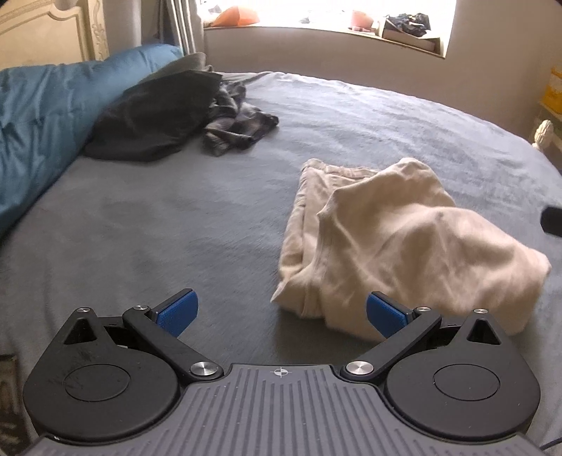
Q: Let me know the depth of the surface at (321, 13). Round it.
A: 1.33 m
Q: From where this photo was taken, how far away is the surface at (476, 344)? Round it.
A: 0.06 m
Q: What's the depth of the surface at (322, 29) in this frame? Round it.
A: 1.06 m
